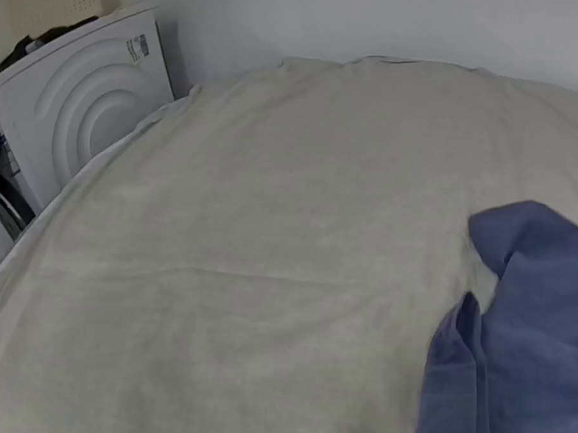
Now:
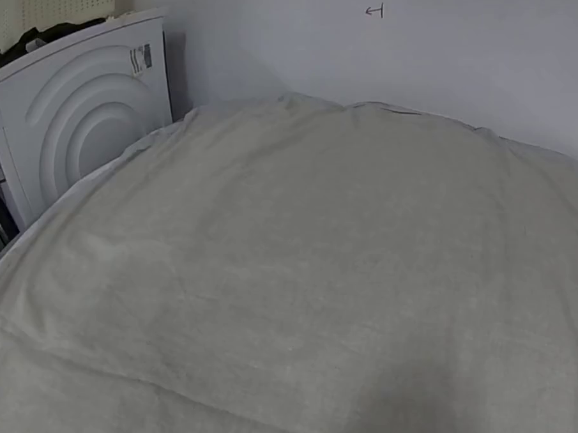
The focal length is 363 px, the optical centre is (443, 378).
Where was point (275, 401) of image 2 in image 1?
[314, 263]
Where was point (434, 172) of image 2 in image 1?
[438, 101]
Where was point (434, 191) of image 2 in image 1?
[441, 114]
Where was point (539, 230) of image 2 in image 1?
[543, 137]
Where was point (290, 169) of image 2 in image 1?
[303, 111]
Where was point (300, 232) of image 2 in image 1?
[321, 150]
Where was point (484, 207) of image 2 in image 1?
[489, 122]
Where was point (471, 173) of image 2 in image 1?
[472, 100]
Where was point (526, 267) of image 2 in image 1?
[534, 161]
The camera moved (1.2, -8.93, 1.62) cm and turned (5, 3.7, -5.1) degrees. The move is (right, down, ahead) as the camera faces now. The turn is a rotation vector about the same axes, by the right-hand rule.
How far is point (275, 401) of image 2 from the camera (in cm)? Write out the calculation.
Match in image 1: (314, 263)
Lens distortion: too large to triangulate
Estimated depth ≈ 23.9 cm
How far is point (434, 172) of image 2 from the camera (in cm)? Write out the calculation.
Match in image 1: (438, 101)
Lens distortion: too large to triangulate
Estimated depth ≈ 49.3 cm
